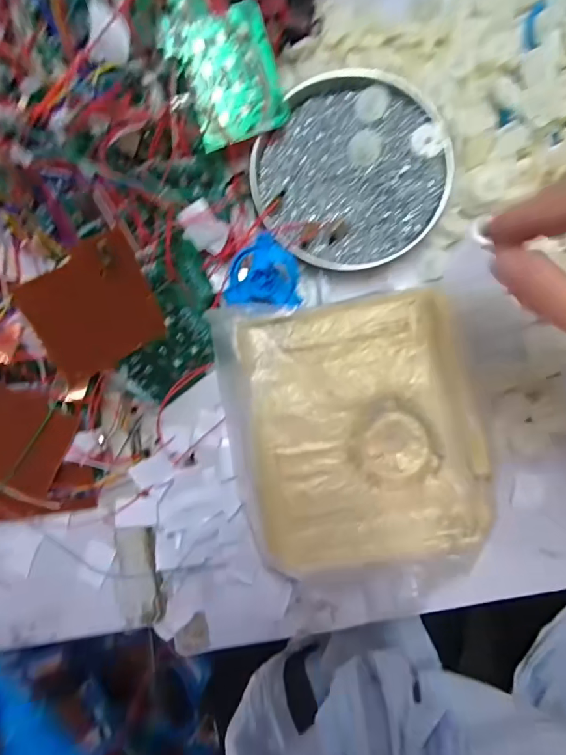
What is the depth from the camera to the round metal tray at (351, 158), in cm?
31.6
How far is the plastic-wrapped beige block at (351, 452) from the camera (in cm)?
30.1
